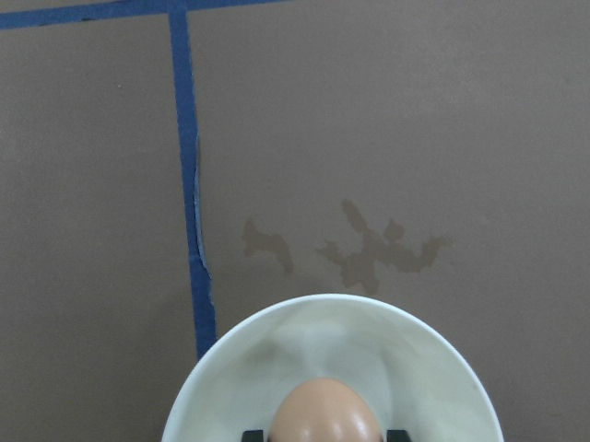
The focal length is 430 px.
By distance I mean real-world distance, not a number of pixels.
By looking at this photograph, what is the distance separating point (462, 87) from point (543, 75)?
4.6 cm

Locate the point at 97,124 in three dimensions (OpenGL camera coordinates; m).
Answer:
(-0.099, 0.050, -0.215)

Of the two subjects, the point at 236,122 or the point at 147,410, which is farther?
the point at 236,122

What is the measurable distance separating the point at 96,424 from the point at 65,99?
0.157 m

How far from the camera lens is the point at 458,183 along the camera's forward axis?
8.52 inches

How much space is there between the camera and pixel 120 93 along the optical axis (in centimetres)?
21.9

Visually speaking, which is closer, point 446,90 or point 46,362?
point 46,362

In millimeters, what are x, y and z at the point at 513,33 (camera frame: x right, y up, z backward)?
(119, 104, -233)

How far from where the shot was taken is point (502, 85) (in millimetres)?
227

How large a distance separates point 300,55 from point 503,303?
162 millimetres

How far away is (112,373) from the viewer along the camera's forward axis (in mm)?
194

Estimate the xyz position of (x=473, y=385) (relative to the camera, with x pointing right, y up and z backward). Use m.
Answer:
(0.064, -0.058, -0.154)

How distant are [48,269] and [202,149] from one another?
0.092 m

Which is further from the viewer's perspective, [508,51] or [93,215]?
[508,51]

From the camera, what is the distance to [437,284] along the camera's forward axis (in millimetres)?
207

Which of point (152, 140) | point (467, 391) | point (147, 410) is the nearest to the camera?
point (467, 391)

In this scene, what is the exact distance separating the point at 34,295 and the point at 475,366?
0.208 m

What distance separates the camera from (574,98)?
0.746 feet

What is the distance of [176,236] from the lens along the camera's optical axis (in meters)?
0.206

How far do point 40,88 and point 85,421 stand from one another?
0.163m

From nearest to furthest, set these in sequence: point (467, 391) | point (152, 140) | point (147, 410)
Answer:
point (467, 391)
point (147, 410)
point (152, 140)

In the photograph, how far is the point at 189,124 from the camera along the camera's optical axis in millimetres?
217

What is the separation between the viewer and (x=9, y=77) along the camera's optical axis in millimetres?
218
